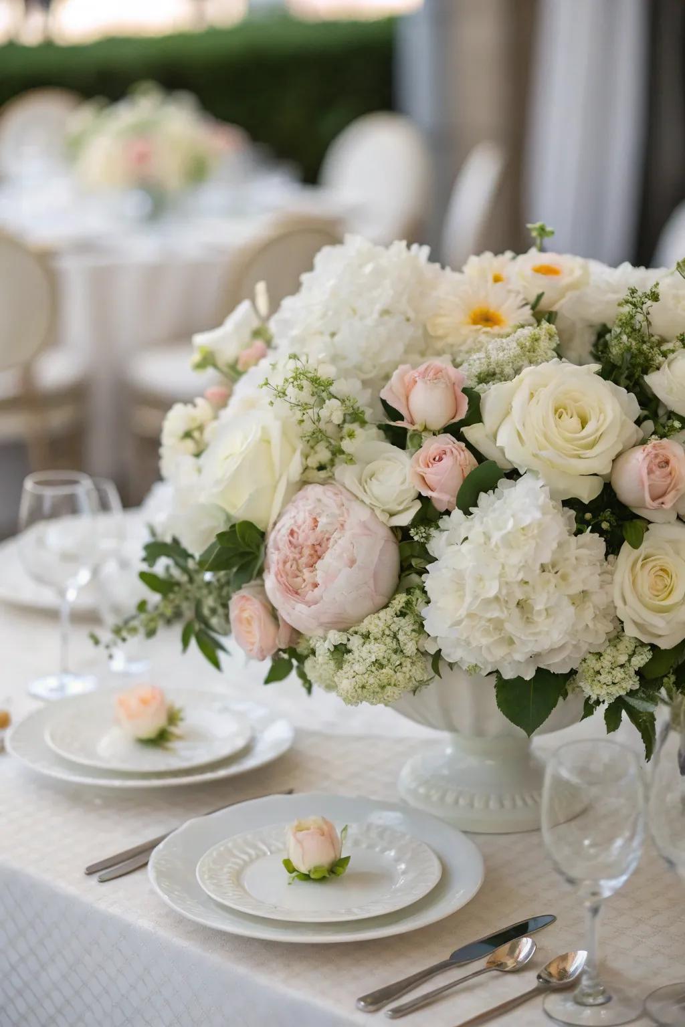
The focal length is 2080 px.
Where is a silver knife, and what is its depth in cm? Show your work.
Pixel: (451, 963)
Opposite edges: (358, 1007), (556, 917)
Span in the image = √((556 − 358)² + (1007 − 917)²) = 217 px
Real span ≈ 16.4 cm
Depth = focal length × real span ÷ span in the image = 2080 × 16.4 ÷ 217 = 157.2 cm
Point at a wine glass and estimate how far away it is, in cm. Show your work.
Pixel: (594, 856)
Opposite edges: (594, 739), (594, 1025)
Span in the image = 1025 − 739 = 286 px
Real span ≈ 20.1 cm
Depth = focal length × real span ÷ span in the image = 2080 × 20.1 ÷ 286 = 146.2 cm
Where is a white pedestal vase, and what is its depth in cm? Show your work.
Pixel: (477, 756)
Opposite edges: (431, 684), (522, 830)
Span in the image = √((522 − 431)² + (830 − 684)²) = 172 px
Real span ≈ 15.0 cm
Depth = focal length × real span ÷ span in the image = 2080 × 15.0 ÷ 172 = 181.4 cm
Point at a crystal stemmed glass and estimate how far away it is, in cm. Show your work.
Pixel: (59, 555)
Opposite edges: (57, 471), (63, 697)
Span in the image = √((63 − 57)² + (697 − 471)²) = 226 px
Real span ≈ 22.6 cm
Depth = focal length × real span ÷ span in the image = 2080 × 22.6 ÷ 226 = 208.0 cm
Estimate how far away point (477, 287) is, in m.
1.810
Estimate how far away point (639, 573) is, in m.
1.629
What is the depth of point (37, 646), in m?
2.237
